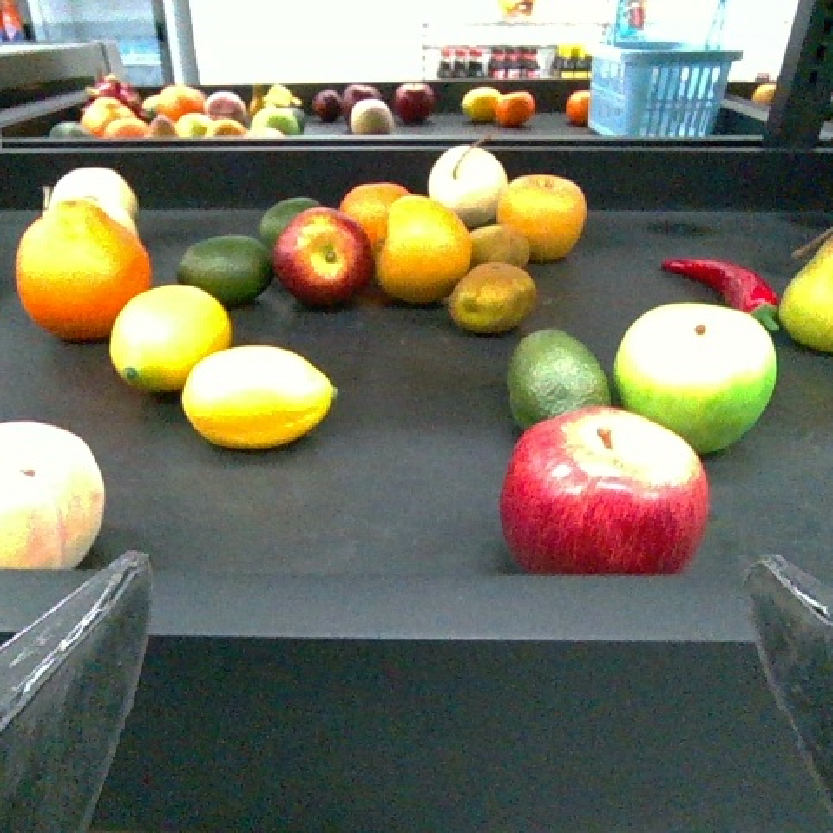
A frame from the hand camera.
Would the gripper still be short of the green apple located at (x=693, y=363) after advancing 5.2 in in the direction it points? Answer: yes
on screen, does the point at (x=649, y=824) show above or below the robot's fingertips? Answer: In the frame, the point at (x=649, y=824) is below the robot's fingertips.
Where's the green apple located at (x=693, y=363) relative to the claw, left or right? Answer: Pretty sure it's right.
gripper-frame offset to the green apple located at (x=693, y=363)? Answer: Shift 6.0 in right, 3.3 in down and 10.0 in forward.
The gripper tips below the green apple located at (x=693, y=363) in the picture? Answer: Yes.
